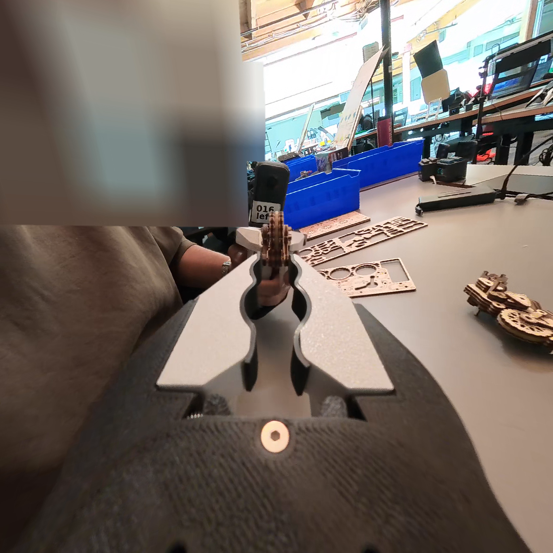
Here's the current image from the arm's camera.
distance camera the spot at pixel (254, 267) Roughly 0.118m.
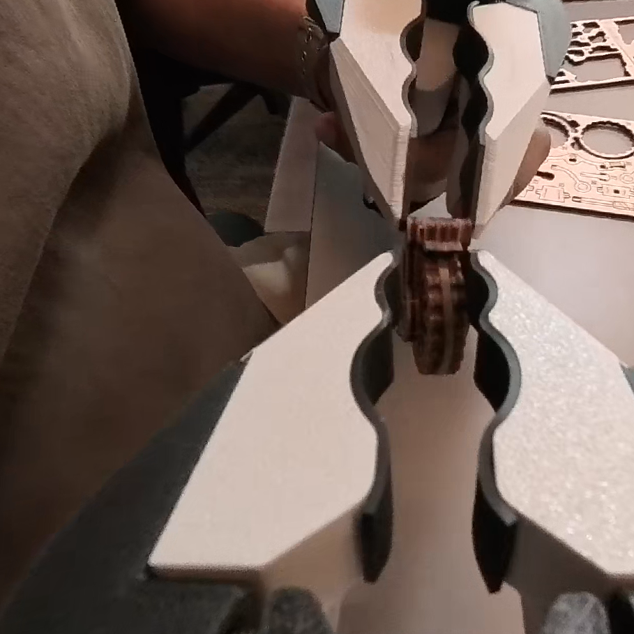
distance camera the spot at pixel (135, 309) Roughly 0.258m.
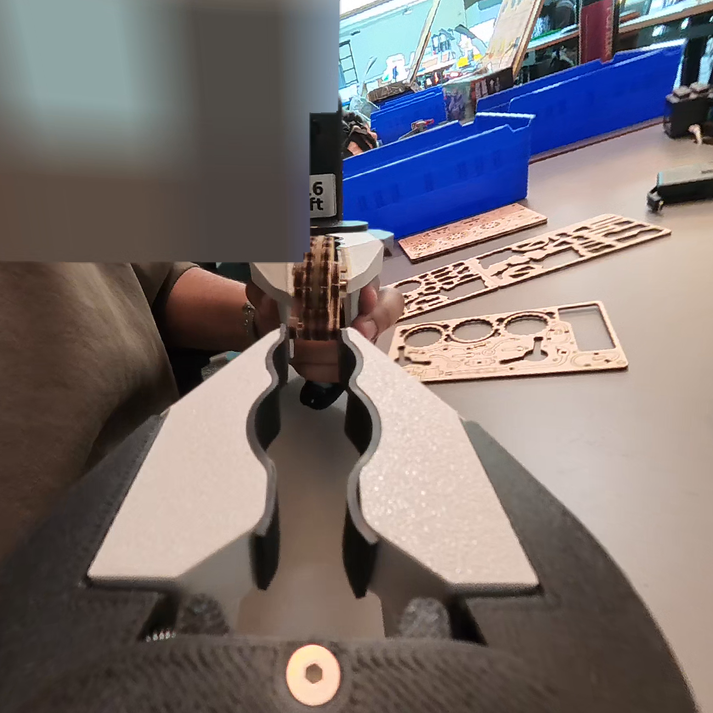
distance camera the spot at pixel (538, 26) Roughly 4.528m.
